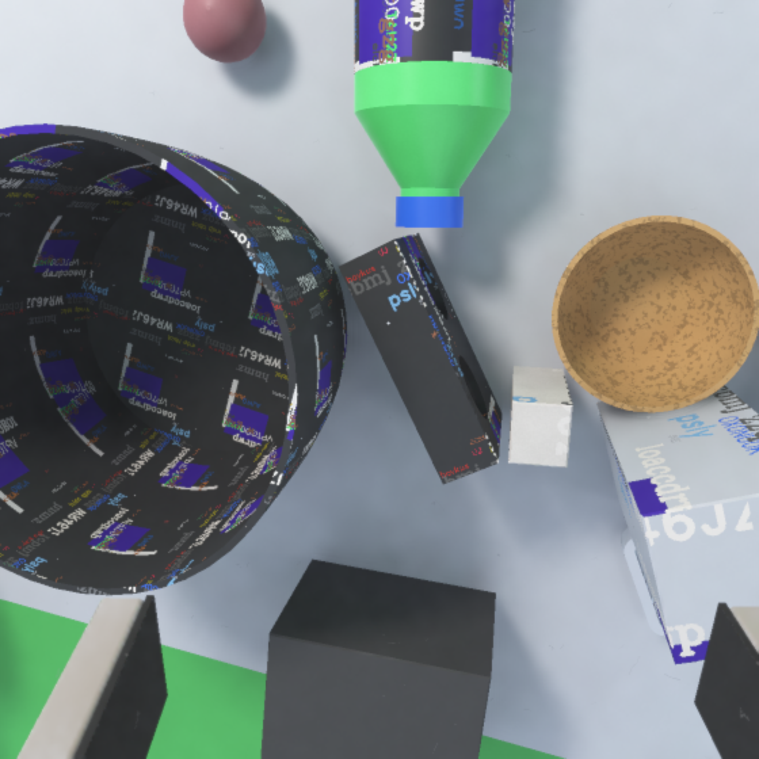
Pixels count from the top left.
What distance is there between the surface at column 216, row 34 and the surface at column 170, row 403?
Approximately 18.8 cm
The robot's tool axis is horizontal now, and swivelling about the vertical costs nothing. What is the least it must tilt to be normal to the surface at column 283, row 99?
Approximately 90°
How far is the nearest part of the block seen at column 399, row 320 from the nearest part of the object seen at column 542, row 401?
Approximately 0.4 cm
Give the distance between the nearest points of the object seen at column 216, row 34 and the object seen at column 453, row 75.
Approximately 4.7 cm
